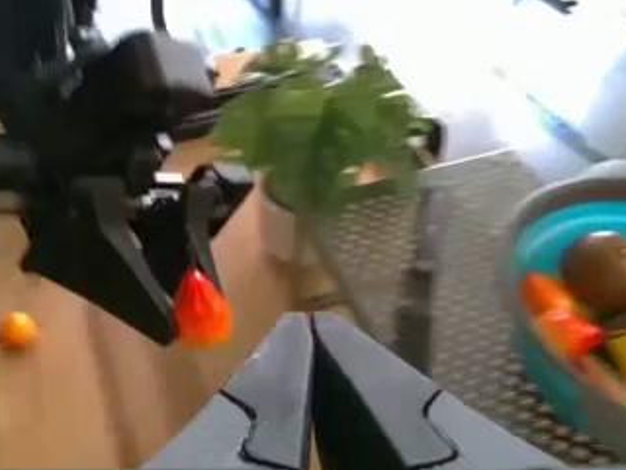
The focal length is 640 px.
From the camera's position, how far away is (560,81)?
2.617 metres

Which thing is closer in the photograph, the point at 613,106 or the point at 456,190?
the point at 456,190

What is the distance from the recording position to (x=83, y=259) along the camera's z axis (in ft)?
0.910

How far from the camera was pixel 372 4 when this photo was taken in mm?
3036

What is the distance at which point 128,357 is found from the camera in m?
0.564

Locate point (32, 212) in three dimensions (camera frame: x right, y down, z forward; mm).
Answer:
(-127, -10, 275)

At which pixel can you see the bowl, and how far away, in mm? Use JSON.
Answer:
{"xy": [558, 245], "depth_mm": 430}

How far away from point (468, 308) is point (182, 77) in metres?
0.266

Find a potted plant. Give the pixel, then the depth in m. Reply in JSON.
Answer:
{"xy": [333, 120], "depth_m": 0.494}

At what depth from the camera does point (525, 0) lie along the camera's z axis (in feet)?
10.264

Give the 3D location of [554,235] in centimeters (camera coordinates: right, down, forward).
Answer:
(15.8, 0.0, 43.2)

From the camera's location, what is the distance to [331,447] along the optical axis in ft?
0.291

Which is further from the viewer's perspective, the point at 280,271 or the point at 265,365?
the point at 280,271

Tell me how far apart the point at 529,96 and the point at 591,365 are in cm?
233.6

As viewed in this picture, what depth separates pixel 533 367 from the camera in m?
0.390

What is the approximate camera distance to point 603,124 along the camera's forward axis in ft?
7.906

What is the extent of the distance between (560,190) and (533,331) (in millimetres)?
128

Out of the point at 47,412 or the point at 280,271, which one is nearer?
the point at 47,412

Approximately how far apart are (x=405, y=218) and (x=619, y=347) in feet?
0.620
